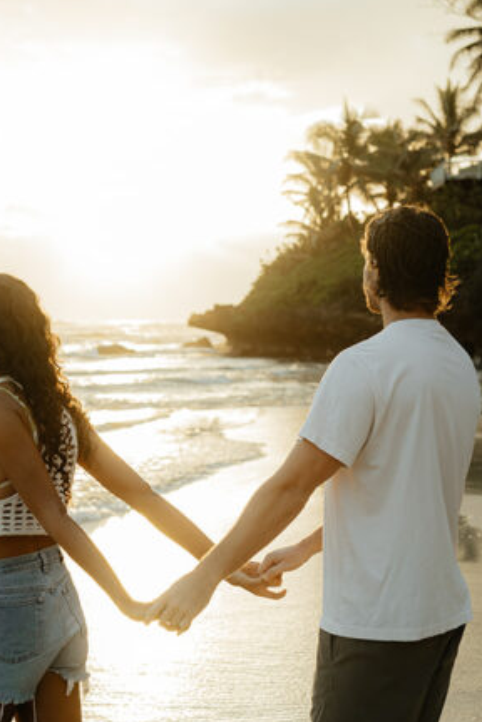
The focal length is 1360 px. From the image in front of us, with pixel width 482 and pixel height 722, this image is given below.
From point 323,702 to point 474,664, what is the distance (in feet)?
12.0

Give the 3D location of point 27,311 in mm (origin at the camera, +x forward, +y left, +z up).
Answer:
(3291, 521, 121)

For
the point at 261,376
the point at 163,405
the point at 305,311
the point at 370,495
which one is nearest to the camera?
the point at 370,495

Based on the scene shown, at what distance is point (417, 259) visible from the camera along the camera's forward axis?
3.10 m

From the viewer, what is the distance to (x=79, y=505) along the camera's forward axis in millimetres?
12599

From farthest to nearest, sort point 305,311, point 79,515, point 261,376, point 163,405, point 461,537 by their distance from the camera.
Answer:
point 305,311 → point 261,376 → point 163,405 → point 79,515 → point 461,537

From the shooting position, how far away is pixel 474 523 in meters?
10.9

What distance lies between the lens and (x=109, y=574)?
333 centimetres

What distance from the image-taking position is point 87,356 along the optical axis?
57267 mm

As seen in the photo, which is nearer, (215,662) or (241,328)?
(215,662)

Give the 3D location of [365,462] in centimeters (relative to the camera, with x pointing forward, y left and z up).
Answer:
(297, -27, -22)

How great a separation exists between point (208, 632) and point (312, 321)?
47234mm

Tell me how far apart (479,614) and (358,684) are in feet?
15.5

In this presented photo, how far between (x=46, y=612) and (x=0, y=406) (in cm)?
51

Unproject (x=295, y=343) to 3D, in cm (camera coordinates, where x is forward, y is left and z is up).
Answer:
(5622, -224, 74)

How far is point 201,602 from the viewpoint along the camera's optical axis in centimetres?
331

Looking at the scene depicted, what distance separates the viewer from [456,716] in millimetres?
5662

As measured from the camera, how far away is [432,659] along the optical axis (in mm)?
3047

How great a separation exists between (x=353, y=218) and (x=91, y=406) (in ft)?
123

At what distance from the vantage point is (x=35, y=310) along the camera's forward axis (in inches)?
130

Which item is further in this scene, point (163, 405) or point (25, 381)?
point (163, 405)

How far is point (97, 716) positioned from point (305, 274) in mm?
52348

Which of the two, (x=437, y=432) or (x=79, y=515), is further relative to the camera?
(x=79, y=515)
